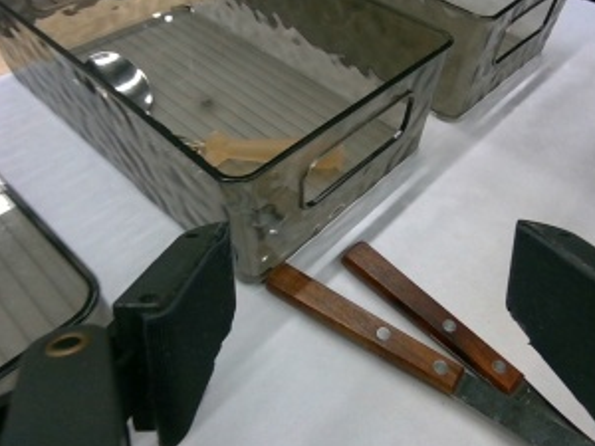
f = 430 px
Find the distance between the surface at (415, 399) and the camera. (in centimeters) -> The camera is 18.1 centimeters from the surface at (415, 399).
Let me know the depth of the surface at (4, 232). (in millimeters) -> That's 234 millimeters.
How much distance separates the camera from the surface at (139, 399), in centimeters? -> Around 7.1 centimeters.
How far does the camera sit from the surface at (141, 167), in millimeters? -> 225 millimeters or so.
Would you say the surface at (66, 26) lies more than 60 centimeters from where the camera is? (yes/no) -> no
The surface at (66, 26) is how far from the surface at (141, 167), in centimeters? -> 18.4 centimeters
